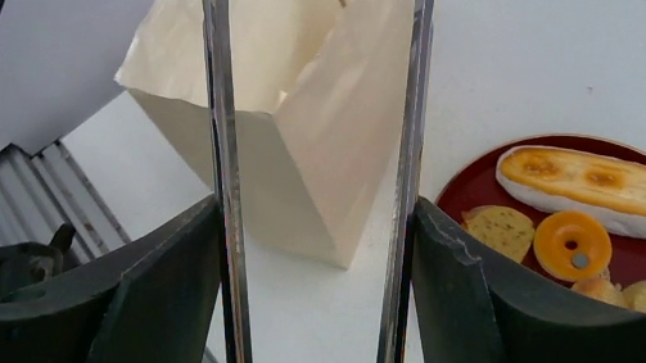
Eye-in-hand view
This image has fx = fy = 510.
> Turn this picture through a full turn: is the donut at (573, 244) then on the right or left of it?
right
> Are both of these false from the camera's view: 'the donut at (573, 244) is right of the gripper' and 'the gripper is left of the donut at (573, 244)'?
no
